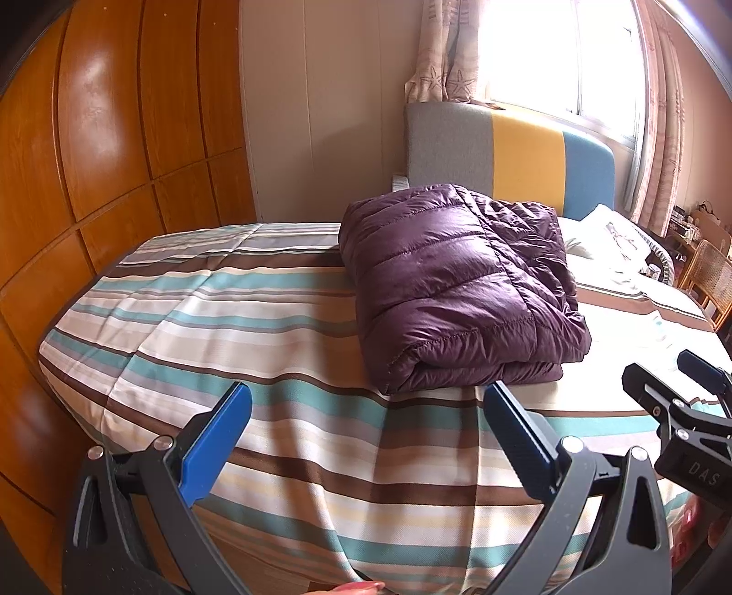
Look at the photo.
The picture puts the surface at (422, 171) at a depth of 106 cm.
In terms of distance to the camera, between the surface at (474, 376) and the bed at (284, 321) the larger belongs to the bed at (284, 321).
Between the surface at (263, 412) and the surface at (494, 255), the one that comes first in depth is the surface at (263, 412).
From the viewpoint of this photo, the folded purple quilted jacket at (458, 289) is 27 cm away.
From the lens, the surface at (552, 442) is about 6 cm away.
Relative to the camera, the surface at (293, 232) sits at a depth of 61 cm.
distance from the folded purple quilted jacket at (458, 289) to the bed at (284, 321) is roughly 23 cm
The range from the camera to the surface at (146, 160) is 69 cm.
